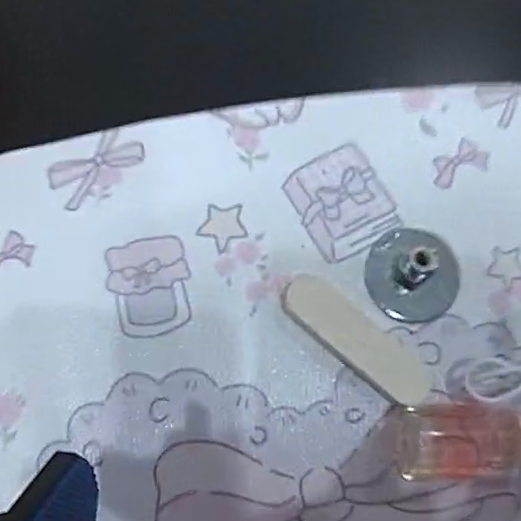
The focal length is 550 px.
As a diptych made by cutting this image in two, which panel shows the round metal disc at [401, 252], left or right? right
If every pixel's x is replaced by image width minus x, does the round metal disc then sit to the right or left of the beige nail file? left
